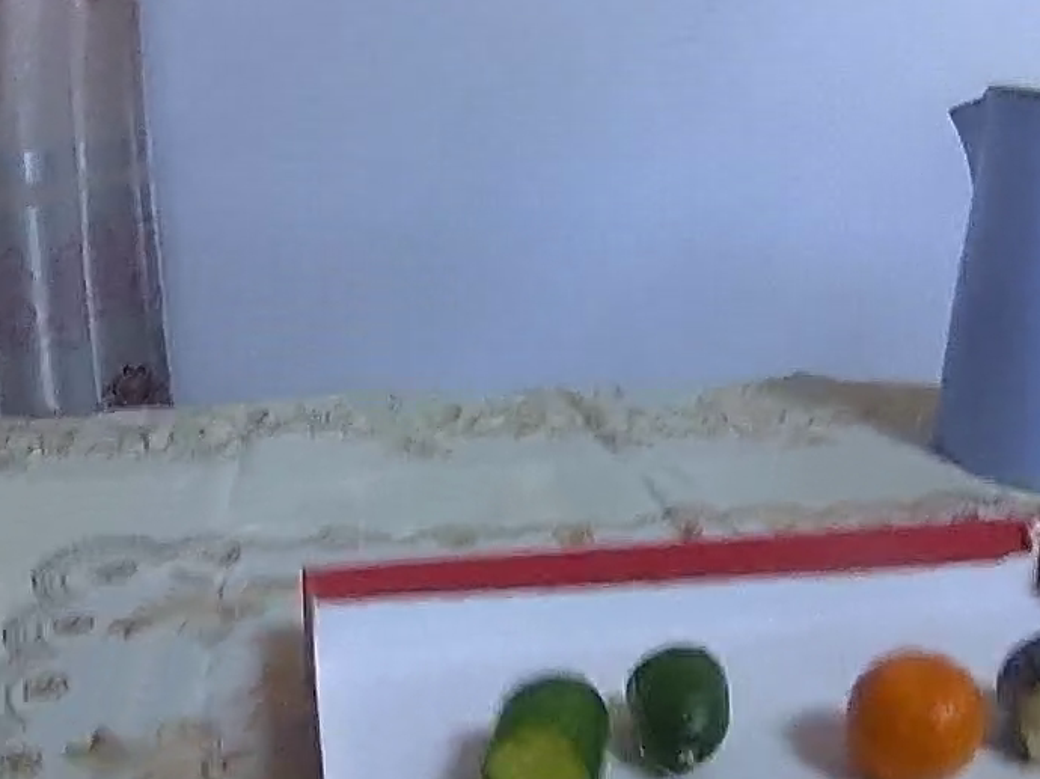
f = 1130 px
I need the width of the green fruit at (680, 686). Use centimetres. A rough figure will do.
about 3 centimeters
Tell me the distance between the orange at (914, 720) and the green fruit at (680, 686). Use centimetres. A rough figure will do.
about 7 centimeters
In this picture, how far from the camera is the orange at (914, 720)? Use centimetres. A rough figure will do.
about 30 centimeters
